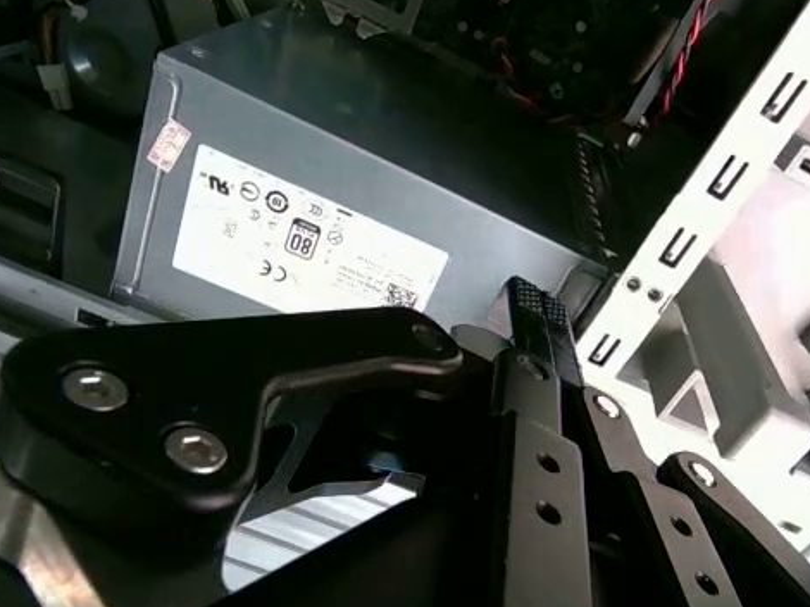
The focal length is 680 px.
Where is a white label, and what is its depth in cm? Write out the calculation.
Pixel: (259, 237)
Opposite edges: (187, 205), (424, 307)
Span in pixels = √((424 − 187)² + (307 − 205)²) = 258 px
Actual span ≈ 7.7 cm
Distance from the camera = focal length × actual span ÷ span in pixels = 680 × 7.7 ÷ 258 = 20.3 cm
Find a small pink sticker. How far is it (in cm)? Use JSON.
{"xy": [168, 147], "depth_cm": 19.2}
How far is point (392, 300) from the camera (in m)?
0.217
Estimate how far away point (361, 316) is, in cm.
11.2
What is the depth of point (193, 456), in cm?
7.2
